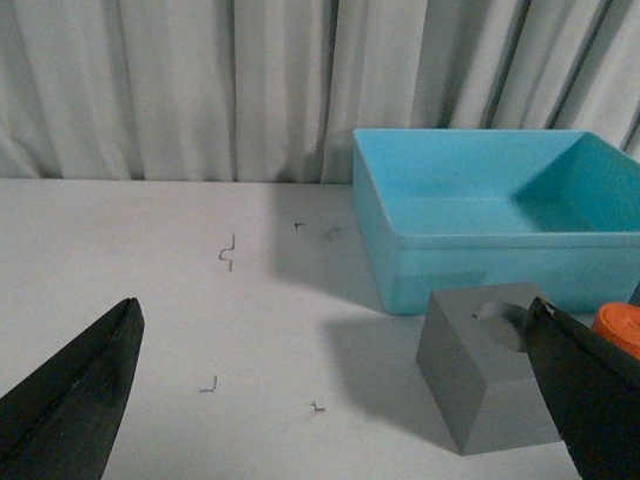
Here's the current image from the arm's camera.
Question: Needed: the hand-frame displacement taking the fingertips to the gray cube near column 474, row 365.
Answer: Right 0.120 m, down 0.179 m, forward 0.138 m

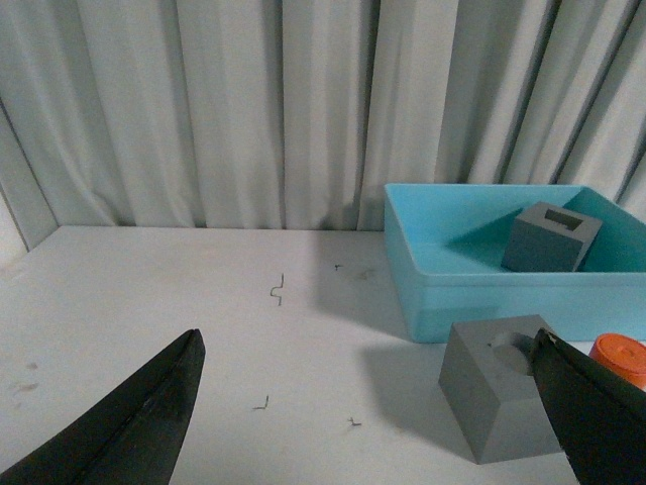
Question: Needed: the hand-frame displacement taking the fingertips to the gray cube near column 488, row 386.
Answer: Right 0.120 m, down 0.180 m, forward 0.139 m

